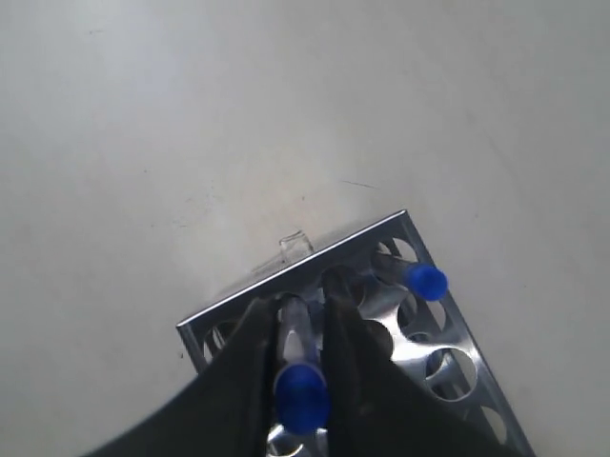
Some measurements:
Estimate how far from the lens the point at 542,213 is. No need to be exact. about 12 inches
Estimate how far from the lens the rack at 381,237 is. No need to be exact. about 8 inches
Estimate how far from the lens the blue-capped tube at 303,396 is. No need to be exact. about 3 inches
